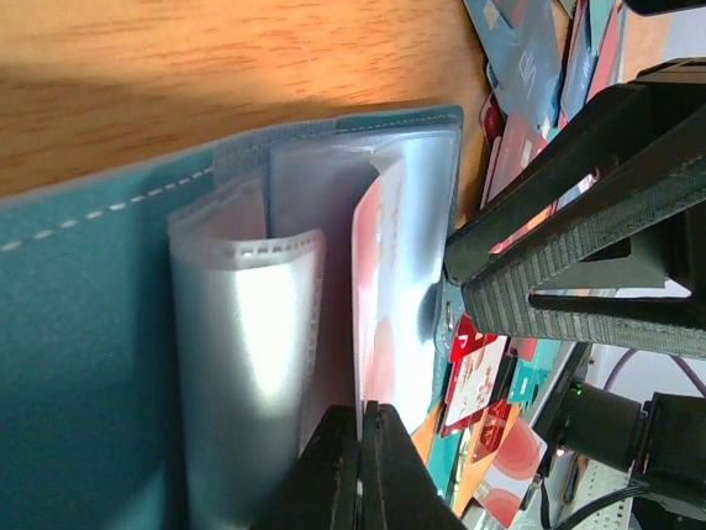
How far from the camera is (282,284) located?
0.233 ft

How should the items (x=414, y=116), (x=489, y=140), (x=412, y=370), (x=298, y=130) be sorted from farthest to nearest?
(x=489, y=140), (x=412, y=370), (x=414, y=116), (x=298, y=130)

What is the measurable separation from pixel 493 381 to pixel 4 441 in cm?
21.7

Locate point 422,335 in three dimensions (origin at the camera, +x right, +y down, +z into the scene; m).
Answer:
(0.021, 0.022, 0.149)

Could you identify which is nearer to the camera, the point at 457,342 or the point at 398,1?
the point at 398,1

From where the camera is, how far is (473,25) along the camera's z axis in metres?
0.142

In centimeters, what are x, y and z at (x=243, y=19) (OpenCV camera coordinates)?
(-1.8, -4.0, 7.8)

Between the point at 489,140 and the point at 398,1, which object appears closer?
the point at 398,1

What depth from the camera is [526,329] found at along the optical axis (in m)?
0.126

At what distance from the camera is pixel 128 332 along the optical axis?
0.242ft

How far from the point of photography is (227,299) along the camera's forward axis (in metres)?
0.069

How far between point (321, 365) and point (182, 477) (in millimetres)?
33

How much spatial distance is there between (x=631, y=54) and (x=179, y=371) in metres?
0.404

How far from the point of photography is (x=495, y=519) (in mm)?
327

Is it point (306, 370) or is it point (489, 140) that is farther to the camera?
point (489, 140)

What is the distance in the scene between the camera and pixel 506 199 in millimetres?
144

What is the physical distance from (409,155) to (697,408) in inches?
15.53

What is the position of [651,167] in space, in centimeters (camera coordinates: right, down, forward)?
(6.6, -2.2, 10.6)

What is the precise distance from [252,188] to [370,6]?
5.0 cm

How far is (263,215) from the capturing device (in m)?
0.088

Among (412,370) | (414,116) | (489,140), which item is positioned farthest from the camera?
(489,140)

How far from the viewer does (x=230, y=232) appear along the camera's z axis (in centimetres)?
8.3
